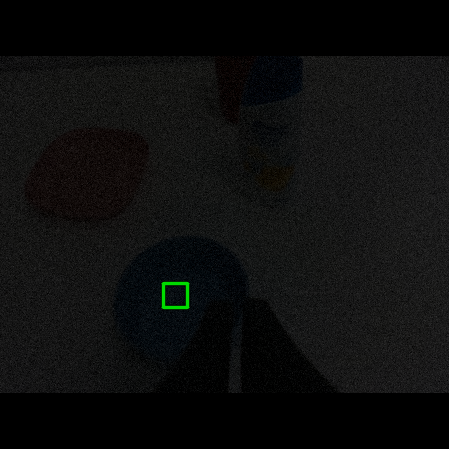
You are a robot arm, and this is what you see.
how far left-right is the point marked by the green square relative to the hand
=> left: 0.043 metres
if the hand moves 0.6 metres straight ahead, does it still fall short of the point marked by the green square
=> no
